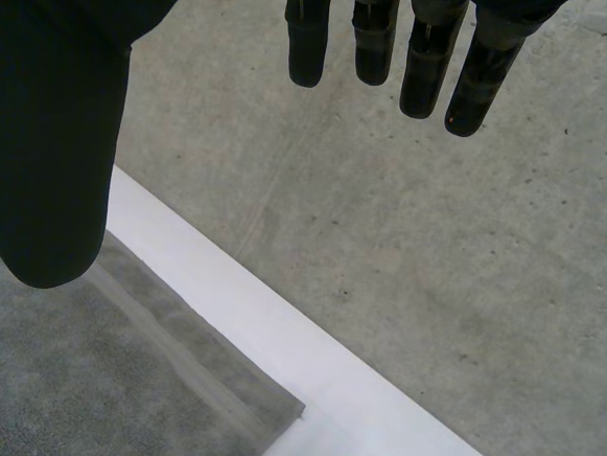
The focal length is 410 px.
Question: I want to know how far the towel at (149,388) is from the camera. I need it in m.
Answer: 0.399 meters.

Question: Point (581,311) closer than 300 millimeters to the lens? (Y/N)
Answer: N

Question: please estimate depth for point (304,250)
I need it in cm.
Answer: Its depth is about 71.8 centimeters.

